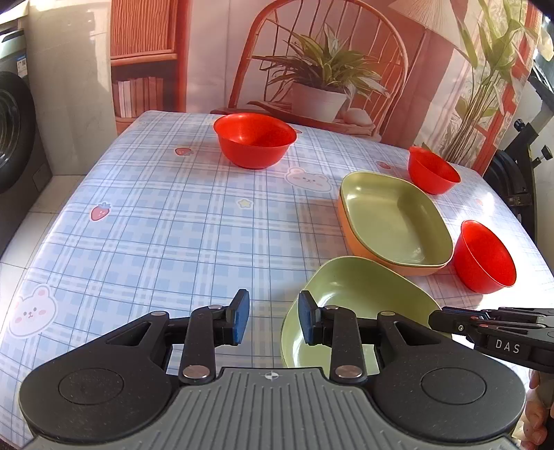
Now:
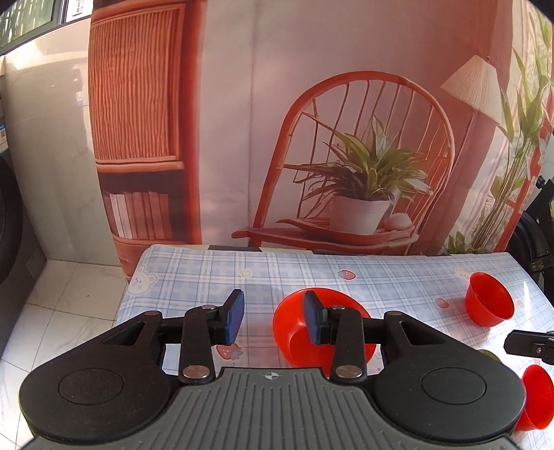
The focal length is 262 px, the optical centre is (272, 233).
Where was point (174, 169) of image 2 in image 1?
[169, 59]
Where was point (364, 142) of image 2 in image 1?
[317, 42]
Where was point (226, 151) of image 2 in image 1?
[209, 45]
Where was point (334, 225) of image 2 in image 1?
[296, 110]
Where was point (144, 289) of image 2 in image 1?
[133, 128]
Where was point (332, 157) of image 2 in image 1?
[291, 52]
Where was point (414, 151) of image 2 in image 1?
[365, 53]
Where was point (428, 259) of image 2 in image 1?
[380, 143]
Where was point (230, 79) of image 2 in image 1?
out of view
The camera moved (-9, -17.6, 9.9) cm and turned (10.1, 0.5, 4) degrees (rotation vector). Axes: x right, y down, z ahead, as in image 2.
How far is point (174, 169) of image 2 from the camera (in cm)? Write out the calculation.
Same point in image 1: (169, 59)
Lens distortion: too large to triangulate
Depth: about 40.2 cm
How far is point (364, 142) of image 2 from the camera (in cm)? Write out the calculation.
Same point in image 1: (317, 42)
Lens distortion: too large to triangulate
Depth: about 41.0 cm
